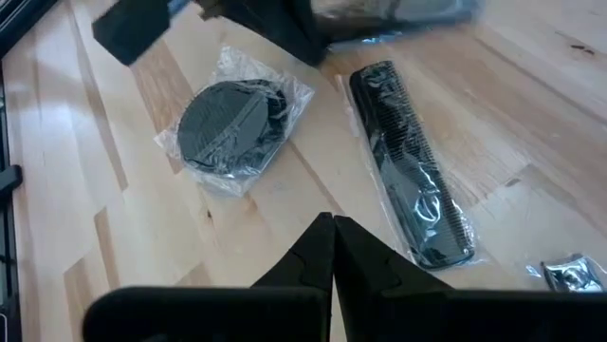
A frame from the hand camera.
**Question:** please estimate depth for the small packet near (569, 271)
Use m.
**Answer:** It's 0.126 meters away.

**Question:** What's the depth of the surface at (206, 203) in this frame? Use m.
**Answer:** It's about 0.218 meters away.

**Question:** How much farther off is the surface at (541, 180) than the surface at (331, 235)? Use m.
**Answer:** 0.059 meters more distance.

